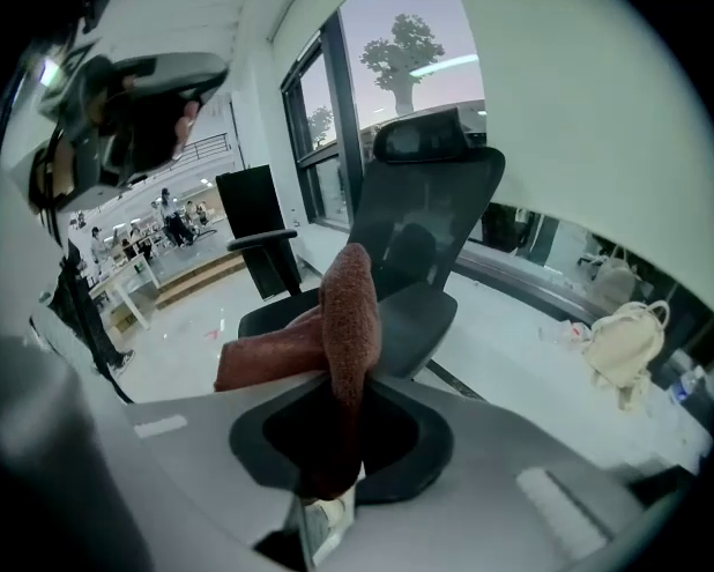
armrest position in the image: (263,239)
lens-to-pixel (458,231) distance: 41.2 centimetres
lens-to-pixel (196,261) distance: 209.9 centimetres
